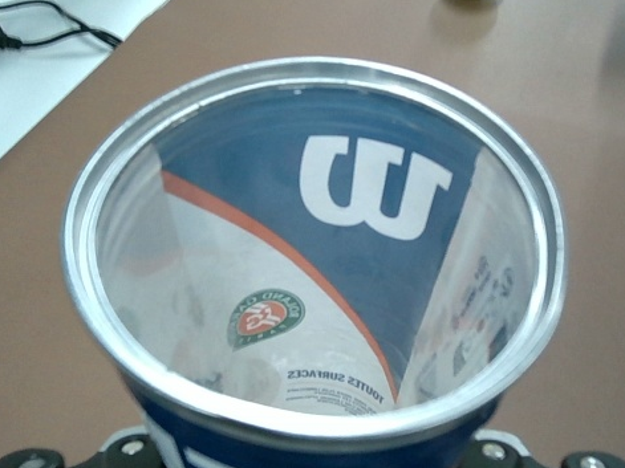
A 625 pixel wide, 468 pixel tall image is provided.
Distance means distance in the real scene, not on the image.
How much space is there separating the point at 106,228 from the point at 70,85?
1.562ft

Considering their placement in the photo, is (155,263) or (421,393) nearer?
(155,263)

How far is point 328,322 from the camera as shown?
0.18 m

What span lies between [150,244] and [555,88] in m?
0.41

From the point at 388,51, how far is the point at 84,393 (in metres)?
0.38

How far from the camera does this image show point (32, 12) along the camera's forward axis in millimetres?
605

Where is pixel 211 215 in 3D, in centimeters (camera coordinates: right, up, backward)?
(-2.7, 0.5, -14.3)

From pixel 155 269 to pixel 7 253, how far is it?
32.2 cm

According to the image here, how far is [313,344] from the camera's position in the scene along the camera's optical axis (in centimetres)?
18.2

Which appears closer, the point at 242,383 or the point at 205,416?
the point at 205,416

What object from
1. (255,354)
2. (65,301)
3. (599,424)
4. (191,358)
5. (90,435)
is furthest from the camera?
(65,301)

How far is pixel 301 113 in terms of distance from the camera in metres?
0.14

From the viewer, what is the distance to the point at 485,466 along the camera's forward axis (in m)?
0.11

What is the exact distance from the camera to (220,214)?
144 millimetres

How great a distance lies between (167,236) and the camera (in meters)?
0.13

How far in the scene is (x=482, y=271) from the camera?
0.407 feet

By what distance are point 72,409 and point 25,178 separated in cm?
21.4

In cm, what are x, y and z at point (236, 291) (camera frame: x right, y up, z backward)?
(-2.3, -1.7, -16.1)

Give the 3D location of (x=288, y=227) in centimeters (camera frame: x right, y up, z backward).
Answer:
(-0.7, 0.2, -15.5)

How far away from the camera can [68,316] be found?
1.173ft

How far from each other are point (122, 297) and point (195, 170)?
0.04m

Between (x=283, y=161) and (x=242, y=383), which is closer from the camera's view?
(x=283, y=161)

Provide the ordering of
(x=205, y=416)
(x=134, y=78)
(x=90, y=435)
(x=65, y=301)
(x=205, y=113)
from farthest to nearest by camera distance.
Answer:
(x=134, y=78), (x=65, y=301), (x=90, y=435), (x=205, y=113), (x=205, y=416)
